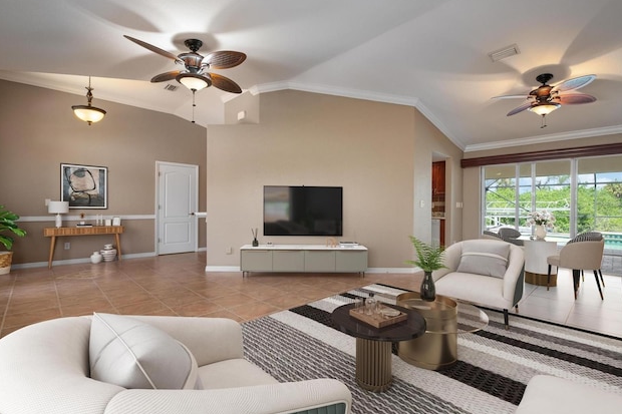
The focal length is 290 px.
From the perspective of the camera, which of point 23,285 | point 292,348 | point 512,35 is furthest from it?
point 23,285

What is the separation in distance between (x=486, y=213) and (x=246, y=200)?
19.4ft

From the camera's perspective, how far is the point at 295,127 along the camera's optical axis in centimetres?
509

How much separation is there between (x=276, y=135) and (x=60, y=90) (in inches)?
167

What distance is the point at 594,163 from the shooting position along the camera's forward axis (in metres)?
5.94

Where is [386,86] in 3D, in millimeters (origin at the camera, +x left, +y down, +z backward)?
(-1222, -1942, -4692)

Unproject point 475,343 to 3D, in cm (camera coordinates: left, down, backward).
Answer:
(-137, 114, -243)

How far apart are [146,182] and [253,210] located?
312 centimetres

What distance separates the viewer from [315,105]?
5.08 m

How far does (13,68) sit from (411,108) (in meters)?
5.67

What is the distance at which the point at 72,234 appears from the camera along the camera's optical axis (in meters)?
5.41

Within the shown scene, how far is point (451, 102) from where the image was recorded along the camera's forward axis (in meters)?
5.15

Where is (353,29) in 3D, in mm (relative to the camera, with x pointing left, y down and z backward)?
(-475, -1976, -3237)

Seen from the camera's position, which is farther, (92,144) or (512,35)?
(92,144)

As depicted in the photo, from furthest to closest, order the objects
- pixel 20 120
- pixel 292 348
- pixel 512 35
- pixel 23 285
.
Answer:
pixel 20 120
pixel 23 285
pixel 512 35
pixel 292 348

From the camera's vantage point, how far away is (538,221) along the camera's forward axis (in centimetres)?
429

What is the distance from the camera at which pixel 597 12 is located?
9.46ft

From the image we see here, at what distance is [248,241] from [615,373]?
4.49 metres

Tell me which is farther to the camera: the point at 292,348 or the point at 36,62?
the point at 36,62

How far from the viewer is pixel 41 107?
209 inches

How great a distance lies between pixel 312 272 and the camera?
4.87m

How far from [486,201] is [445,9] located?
5.58 meters

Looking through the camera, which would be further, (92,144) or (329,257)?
(92,144)
